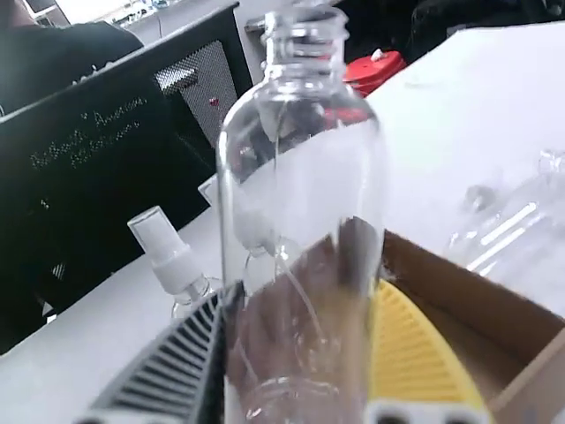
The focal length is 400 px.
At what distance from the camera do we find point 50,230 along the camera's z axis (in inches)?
21.64

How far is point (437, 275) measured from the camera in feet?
0.811

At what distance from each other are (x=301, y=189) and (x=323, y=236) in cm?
1.3

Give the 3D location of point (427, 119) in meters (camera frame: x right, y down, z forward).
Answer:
(0.186, -0.119, 0.510)

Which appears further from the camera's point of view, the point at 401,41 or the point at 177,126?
the point at 401,41

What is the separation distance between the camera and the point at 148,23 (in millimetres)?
2020

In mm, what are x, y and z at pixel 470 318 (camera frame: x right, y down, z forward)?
(113, 63, 240)

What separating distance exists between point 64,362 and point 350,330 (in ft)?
1.255

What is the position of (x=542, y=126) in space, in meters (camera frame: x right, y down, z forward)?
(0.261, -0.086, 0.400)

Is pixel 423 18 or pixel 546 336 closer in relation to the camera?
pixel 546 336

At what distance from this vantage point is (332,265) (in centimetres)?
9.6

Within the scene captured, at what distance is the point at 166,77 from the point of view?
20.85 inches

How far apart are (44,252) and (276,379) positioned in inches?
22.45

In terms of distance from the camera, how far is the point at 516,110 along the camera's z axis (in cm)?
44.6

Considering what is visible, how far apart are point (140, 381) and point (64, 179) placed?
20.17 inches

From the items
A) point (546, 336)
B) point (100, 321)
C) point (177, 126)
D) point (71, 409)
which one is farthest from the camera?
point (177, 126)

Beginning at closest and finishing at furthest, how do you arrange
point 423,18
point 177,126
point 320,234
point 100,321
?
point 320,234
point 100,321
point 177,126
point 423,18

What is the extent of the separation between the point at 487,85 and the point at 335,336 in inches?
21.23

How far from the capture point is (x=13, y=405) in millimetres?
361

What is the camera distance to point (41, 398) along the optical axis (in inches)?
13.89

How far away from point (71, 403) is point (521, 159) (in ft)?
1.476

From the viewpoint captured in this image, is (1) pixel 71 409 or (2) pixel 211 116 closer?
(1) pixel 71 409

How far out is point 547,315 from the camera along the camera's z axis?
185mm
